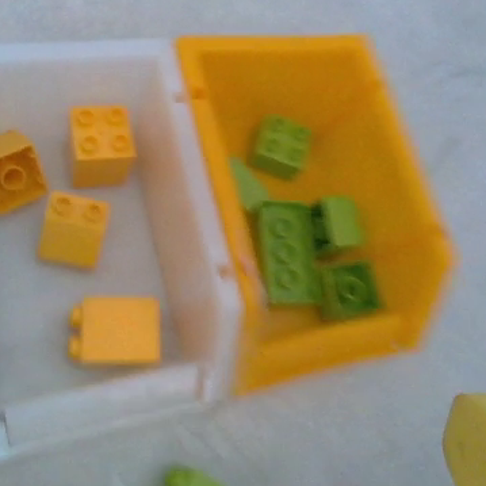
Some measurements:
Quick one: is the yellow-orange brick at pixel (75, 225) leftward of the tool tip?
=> yes
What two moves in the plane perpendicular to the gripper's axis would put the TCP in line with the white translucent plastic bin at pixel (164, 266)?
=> left: 0.2 inches, then down: 3.2 inches
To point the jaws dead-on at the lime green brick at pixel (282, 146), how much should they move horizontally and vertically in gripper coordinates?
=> right: 2.7 inches, then down: 1.2 inches
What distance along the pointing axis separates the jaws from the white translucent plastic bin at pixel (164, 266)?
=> roughly 7.6 inches
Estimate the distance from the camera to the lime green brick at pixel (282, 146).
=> roughly 13.2 inches
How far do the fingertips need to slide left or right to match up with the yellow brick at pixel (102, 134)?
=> left: 1.5 inches
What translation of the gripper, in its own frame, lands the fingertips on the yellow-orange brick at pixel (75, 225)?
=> left: 2.0 inches, then down: 1.9 inches, then forward: 7.0 inches
